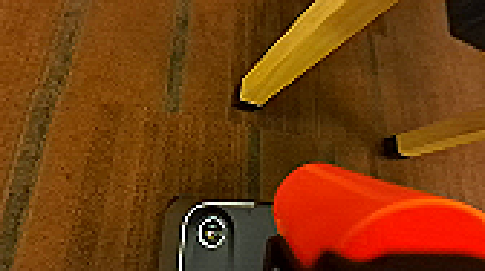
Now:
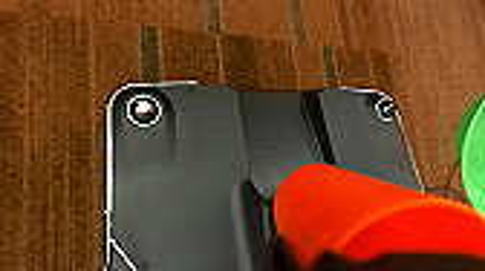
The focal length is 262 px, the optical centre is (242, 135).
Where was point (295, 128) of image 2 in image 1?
hidden
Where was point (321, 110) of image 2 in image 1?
hidden
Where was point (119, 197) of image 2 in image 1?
out of view
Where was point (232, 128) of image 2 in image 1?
hidden
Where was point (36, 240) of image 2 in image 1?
out of view
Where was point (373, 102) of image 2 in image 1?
hidden
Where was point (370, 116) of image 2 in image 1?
hidden
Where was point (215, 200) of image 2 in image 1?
out of view
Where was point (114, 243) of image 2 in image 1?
out of view
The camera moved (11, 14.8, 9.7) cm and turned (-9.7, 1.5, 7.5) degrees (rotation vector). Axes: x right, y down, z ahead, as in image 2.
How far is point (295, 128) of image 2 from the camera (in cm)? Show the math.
In image 1: hidden, so can't triangulate
Depth by eye ≈ 58.8 cm
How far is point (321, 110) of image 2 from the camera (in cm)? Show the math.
In image 1: hidden, so can't triangulate
Depth by eye ≈ 58.3 cm
